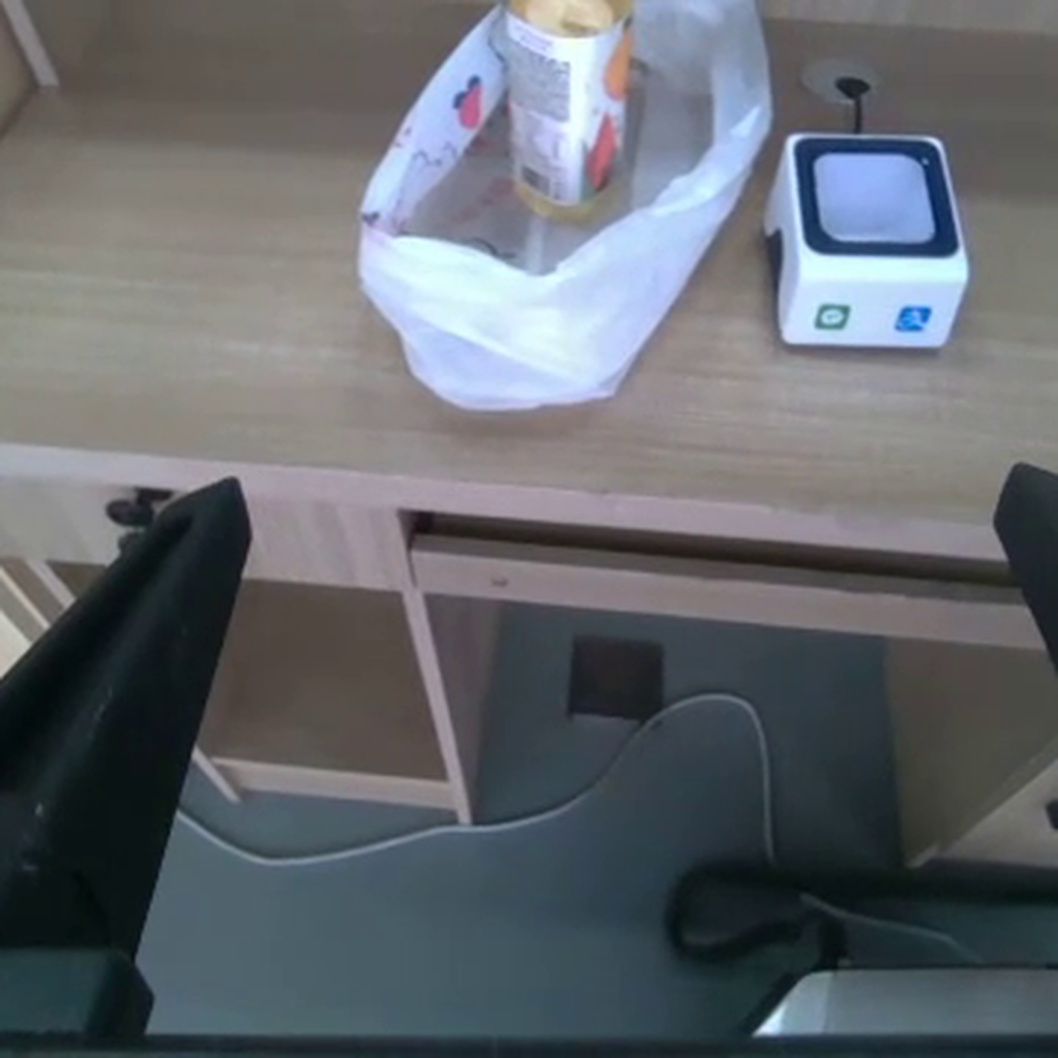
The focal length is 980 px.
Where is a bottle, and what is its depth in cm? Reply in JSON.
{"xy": [583, 42], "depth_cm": 52.9}
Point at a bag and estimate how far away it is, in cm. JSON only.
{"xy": [524, 298], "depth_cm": 47.4}
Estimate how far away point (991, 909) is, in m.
1.094
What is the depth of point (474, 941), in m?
1.073
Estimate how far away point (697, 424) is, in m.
0.537
